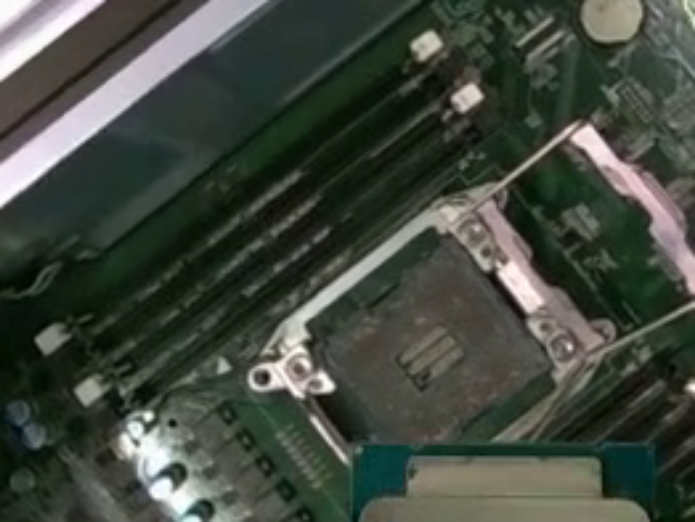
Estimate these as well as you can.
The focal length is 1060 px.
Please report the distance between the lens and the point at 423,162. roughly 0.337 metres
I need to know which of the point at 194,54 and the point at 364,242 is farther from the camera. the point at 364,242
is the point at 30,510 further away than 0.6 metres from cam no
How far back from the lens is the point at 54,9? roughly 0.372 metres
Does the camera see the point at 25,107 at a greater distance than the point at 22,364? no
